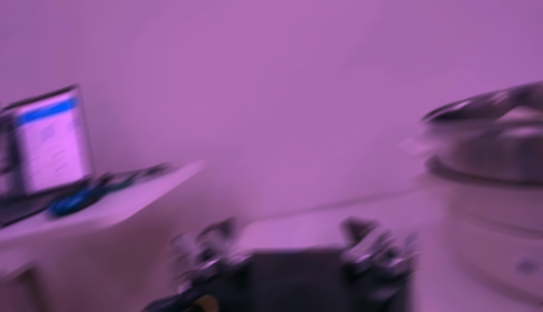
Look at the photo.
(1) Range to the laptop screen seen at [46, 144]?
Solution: The depth is 693 mm.
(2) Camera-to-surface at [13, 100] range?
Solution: Roughly 860 mm.
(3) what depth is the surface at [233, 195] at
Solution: It's about 804 mm away.
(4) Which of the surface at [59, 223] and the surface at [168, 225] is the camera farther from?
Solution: The surface at [168, 225].
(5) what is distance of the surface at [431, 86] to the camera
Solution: It's 659 mm away.
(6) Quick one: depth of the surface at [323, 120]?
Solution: Estimated at 717 mm.
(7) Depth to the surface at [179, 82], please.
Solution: It's roughly 761 mm from the lens.
